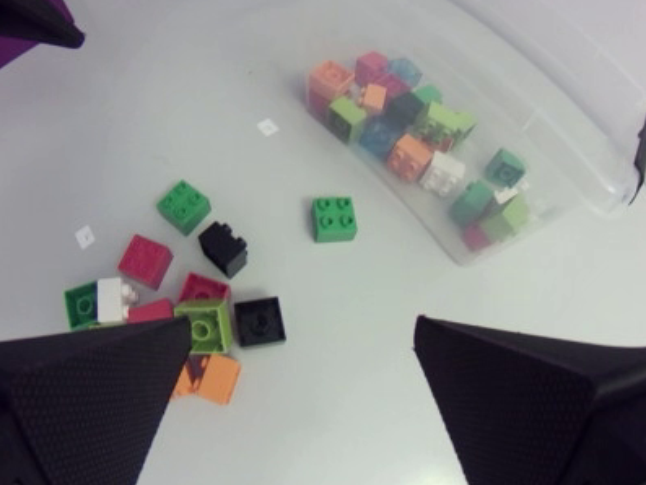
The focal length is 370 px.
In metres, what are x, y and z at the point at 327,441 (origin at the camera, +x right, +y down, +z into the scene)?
(0.005, 0.145, 0.241)

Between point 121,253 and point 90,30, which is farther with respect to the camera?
point 90,30

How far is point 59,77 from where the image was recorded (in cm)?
34.1

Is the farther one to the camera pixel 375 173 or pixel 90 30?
pixel 90 30

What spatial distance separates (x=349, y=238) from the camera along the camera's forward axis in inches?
11.93

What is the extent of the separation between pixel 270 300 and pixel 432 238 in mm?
156

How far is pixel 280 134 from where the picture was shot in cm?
34.3

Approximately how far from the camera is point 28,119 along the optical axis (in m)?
0.311

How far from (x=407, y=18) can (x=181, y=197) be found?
21.1cm

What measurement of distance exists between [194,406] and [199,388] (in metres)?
0.035

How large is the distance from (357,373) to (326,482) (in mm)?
87

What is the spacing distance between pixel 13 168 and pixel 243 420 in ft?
1.119

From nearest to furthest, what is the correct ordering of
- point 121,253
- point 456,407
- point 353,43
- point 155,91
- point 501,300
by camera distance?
1. point 456,407
2. point 353,43
3. point 121,253
4. point 501,300
5. point 155,91

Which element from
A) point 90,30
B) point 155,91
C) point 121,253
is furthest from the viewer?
point 90,30

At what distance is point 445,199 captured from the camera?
277 millimetres

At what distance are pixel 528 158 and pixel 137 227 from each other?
0.292 m

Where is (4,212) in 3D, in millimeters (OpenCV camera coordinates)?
(-315, -27, 265)

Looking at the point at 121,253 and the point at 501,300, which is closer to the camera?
the point at 121,253

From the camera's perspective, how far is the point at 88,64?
0.355 metres

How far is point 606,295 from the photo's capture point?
32.9cm

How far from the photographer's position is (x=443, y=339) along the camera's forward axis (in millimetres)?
95

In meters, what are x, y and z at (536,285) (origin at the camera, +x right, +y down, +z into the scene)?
(0.209, 0.044, 0.319)

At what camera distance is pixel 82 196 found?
0.940 ft
